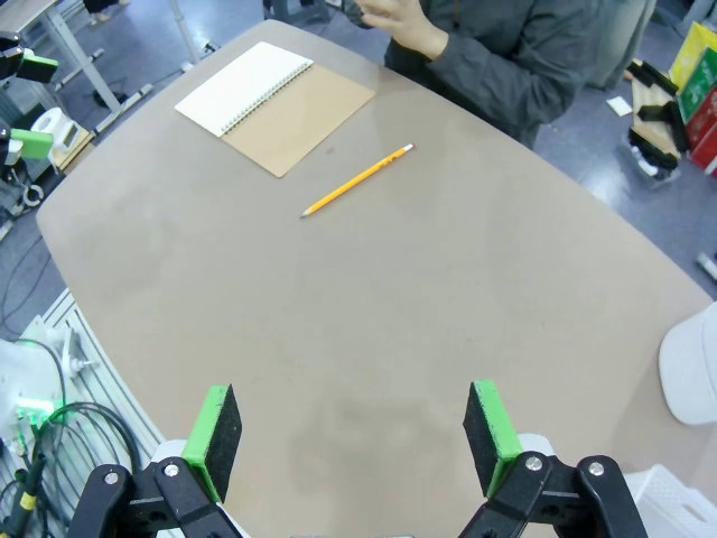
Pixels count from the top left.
Q1. How far back from the lens is point (327, 28), in cm? Reply in plain English.
A1. The depth is 199.2 cm.

Q2. Length of the straight line joining point (232, 123) and point (552, 438), in cm? Reply in plain English.
A2. Somewhere around 60.6 cm.

Q3. If I'm looking through this camera, how far away is point (552, 438), in cm? Reply in plain English.
A3. I'd say 37.9 cm.

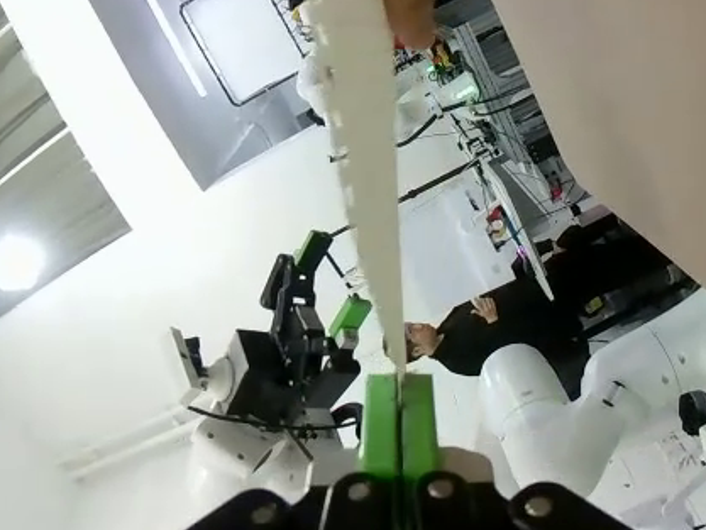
Q4. How far back from the lens is point (634, 288), in cm? Reply in plain English.
A4. The depth is 301.9 cm.

Q5. Length of the straight line joining point (634, 288) and point (310, 193), in cm? Reply in plain English.
A5. Somewhere around 209.4 cm.

Q6. If I'm looking through this camera, how far away is point (683, 99), in cm? Reply in plain English.
A6. I'd say 35.0 cm.

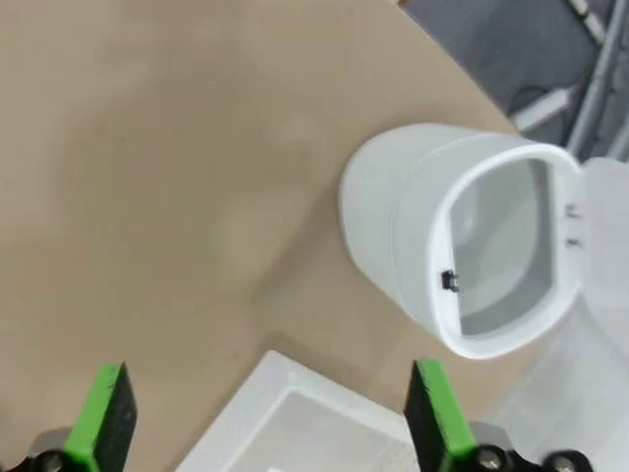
Q7. How far back from the lens is point (2, 95), in cm? Reply in plain English.
A7. The depth is 27.9 cm.

Q8. Length of the straight line joining point (533, 428) and point (152, 95), in cm? Reply in plain English.
A8. Somewhere around 149.0 cm.

Q9. If I'm looking through this camera, how far away is point (626, 306), in cm? Reply in plain English.
A9. I'd say 24.9 cm.

